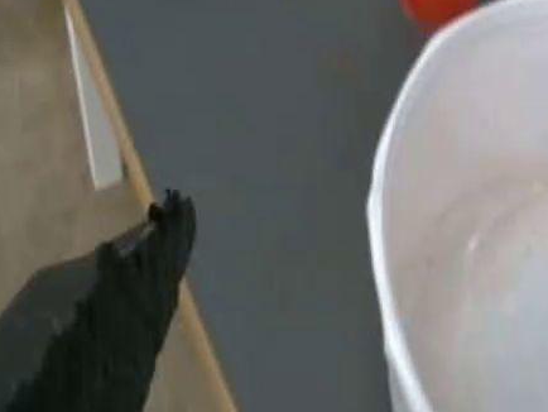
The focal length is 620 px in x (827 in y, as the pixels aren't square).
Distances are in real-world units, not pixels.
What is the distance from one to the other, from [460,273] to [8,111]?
48.00 inches

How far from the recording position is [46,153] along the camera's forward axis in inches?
51.77

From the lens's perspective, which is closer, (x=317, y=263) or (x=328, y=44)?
(x=317, y=263)

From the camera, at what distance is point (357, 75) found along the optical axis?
0.394 meters

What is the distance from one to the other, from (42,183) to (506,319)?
111.8 cm

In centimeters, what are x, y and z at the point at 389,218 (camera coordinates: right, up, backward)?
(5.0, -0.4, -26.2)

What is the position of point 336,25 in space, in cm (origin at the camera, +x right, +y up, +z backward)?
(4.3, 9.1, -41.4)

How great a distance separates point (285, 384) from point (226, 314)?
0.136ft

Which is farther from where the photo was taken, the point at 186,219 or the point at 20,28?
the point at 20,28

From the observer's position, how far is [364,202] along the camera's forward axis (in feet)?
1.149

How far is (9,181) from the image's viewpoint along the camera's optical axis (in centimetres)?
128.3

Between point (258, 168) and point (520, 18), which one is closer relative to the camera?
point (520, 18)

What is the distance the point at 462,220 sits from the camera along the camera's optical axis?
0.332 meters

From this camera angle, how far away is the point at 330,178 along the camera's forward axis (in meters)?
0.358

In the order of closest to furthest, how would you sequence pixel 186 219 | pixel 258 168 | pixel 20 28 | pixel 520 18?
pixel 186 219 < pixel 520 18 < pixel 258 168 < pixel 20 28

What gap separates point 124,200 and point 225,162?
939 mm

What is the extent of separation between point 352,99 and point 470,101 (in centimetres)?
9.7

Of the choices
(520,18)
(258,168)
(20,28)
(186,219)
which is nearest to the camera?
(186,219)

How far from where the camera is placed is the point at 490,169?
33.2 cm

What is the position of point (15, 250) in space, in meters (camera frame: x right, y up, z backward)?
(-0.454, -0.061, -1.214)

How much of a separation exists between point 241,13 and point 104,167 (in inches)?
35.10

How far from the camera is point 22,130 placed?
1.340 meters

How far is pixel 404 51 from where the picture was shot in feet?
1.328
